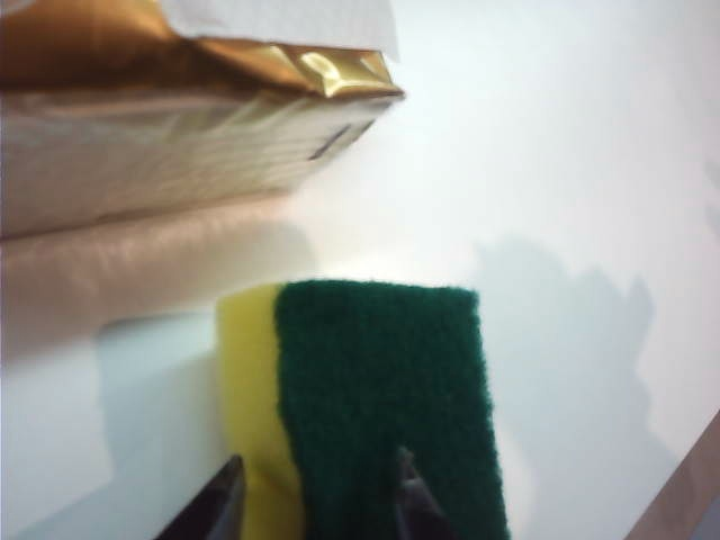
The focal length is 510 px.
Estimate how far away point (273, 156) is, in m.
0.116
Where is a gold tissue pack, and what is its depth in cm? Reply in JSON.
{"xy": [133, 118], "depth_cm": 7.8}
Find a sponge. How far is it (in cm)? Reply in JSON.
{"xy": [343, 371], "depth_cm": 9.4}
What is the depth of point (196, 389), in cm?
12.1
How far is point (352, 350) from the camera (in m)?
0.096
